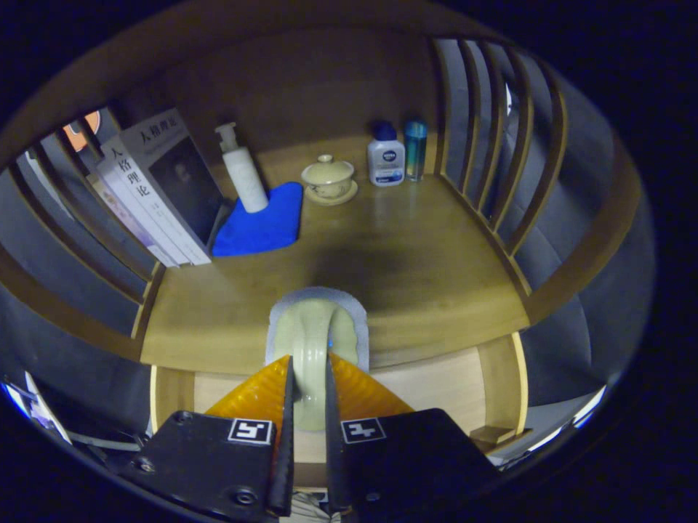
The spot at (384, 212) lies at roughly 361 millimetres from the camera.
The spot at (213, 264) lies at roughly 316 millimetres from the camera.
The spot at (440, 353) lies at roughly 214 millimetres from the camera.
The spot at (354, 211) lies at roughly 366 millimetres from the camera.
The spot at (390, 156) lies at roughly 343 millimetres from the camera.
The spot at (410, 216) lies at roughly 351 millimetres from the camera.
